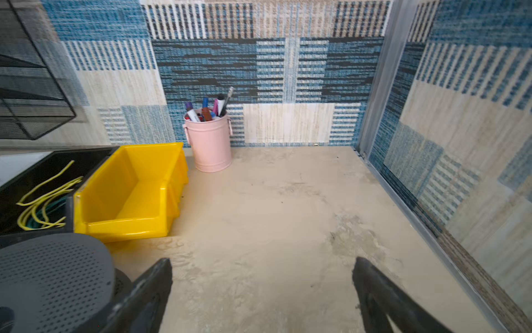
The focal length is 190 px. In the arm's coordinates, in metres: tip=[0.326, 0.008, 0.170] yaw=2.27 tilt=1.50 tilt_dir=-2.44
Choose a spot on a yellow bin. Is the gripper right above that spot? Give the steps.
Yellow bin: pixel (126, 201)
Spot straight below the gripper: below the picture
Gap right in the picture ≈ -0.258 m
Gap up in the picture ≈ 0.215 m
Picture right, in the arm's axes = (cos(yaw), sin(yaw)) = (cos(2.27), sin(2.27)) = (-0.644, 0.765)
Picture up, in the arm's axes = (-sin(yaw), cos(yaw)) = (-0.765, -0.644)
Move = gap right × picture right + gap up × picture up = -0.258 × (-0.644, 0.765) + 0.215 × (-0.765, -0.644) = (0.002, -0.336) m
Goal = tip + move = (0.326, 0.008) + (0.002, -0.336) = (0.328, -0.328) m
Length of the move = √(0.002² + (-0.336)²) = 0.336 m
Lined up (within 0.02 m)? 0.336 ≥ 0.02, so no
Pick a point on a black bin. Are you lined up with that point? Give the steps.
Black bin: pixel (89, 157)
Spot straight below the gripper: below the picture
Gap right in the picture ≈ -0.335 m
Gap up in the picture ≈ 0.265 m
Picture right, in the arm's axes = (cos(yaw), sin(yaw)) = (cos(2.27), sin(2.27)) = (-0.644, 0.765)
Picture up, in the arm's axes = (-sin(yaw), cos(yaw)) = (-0.765, -0.644)
Move = gap right × picture right + gap up × picture up = -0.335 × (-0.644, 0.765) + 0.265 × (-0.765, -0.644) = (0.013, -0.427) m
Goal = tip + move = (0.326, 0.008) + (0.013, -0.427) = (0.339, -0.419) m
Length of the move = √(0.013² + (-0.427)²) = 0.427 m
Lined up (within 0.02 m)? 0.427 ≥ 0.02, so no
